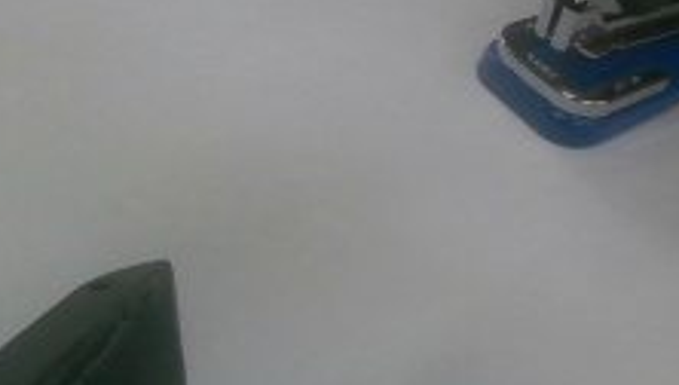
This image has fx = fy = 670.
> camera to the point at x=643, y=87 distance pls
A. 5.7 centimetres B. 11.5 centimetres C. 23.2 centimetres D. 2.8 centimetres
C
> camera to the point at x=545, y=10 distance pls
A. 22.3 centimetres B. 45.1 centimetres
A
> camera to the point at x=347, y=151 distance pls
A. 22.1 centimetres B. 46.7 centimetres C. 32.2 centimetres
A
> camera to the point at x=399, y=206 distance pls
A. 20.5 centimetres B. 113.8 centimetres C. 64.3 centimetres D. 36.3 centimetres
A
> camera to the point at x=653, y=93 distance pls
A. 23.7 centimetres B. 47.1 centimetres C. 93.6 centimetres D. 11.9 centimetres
A
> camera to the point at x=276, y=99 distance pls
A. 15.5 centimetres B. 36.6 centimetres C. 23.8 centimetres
C
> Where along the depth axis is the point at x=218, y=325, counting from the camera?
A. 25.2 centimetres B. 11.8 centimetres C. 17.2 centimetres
C
